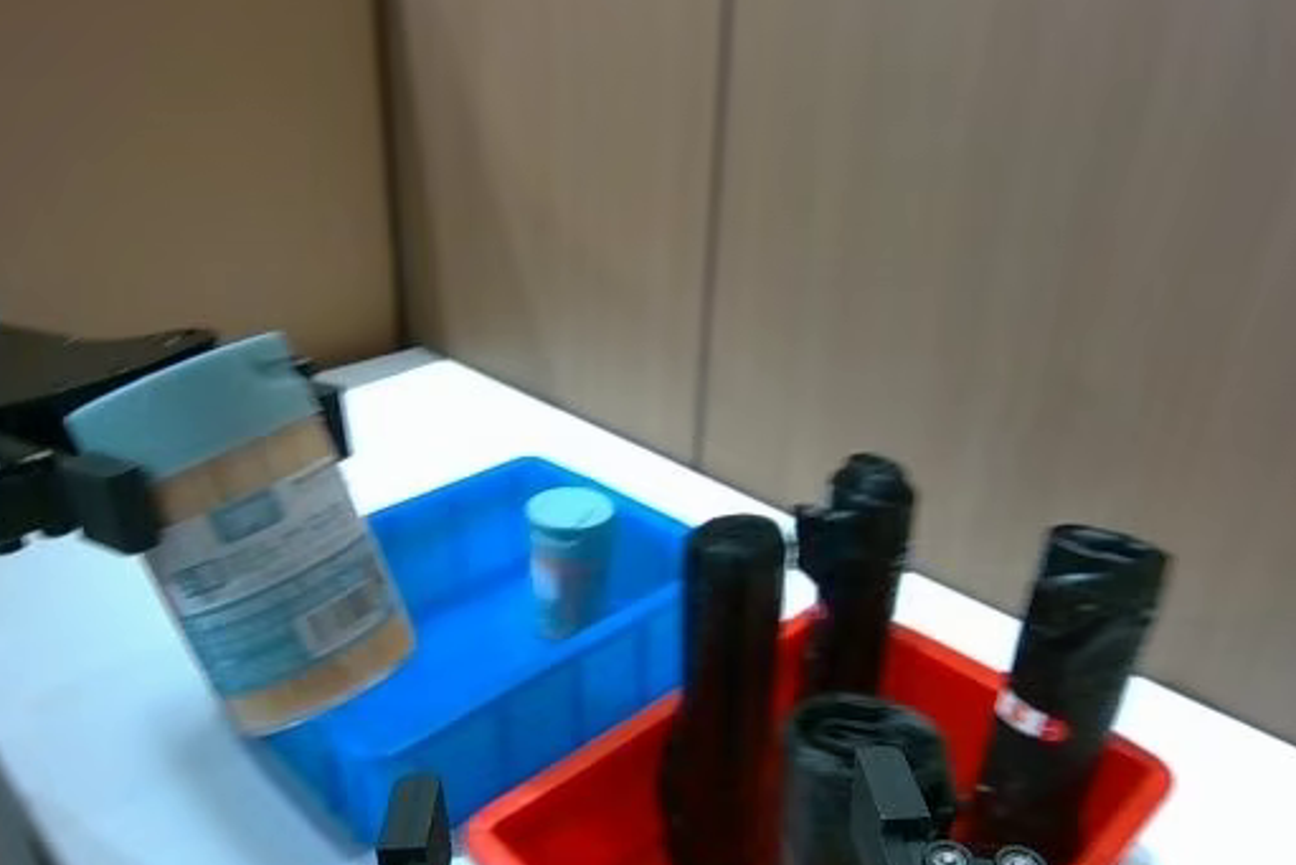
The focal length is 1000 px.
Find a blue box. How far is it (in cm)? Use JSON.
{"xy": [488, 703], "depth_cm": 43.1}
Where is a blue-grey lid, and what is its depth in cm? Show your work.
Position in the image: (194, 412)
Edges: (98, 450), (292, 370)
Size in pixels = √((292 − 98)² + (450 − 370)²) = 210 px
Physical size ≈ 4.3 cm
Depth = focal length × physical size / size in pixels = 1000 × 4.3 / 210 = 20.5 cm
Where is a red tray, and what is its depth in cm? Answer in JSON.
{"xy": [589, 800], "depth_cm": 40.4}
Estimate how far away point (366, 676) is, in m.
0.223
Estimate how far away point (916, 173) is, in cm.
58.4
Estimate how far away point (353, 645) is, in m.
0.221
